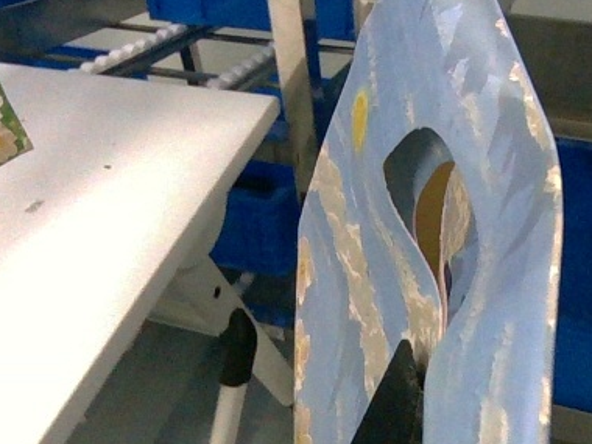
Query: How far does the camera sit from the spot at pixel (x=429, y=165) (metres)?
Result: Maybe 0.097 metres.
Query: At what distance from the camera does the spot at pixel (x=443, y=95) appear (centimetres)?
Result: 8.4 centimetres or so.
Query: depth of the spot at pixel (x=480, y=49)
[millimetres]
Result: 77 millimetres or so.
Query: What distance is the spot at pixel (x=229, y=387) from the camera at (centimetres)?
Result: Its depth is about 85.6 centimetres.
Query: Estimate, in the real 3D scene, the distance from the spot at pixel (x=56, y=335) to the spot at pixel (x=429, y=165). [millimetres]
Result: Approximately 462 millimetres.
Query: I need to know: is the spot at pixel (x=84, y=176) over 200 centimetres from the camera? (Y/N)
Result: N
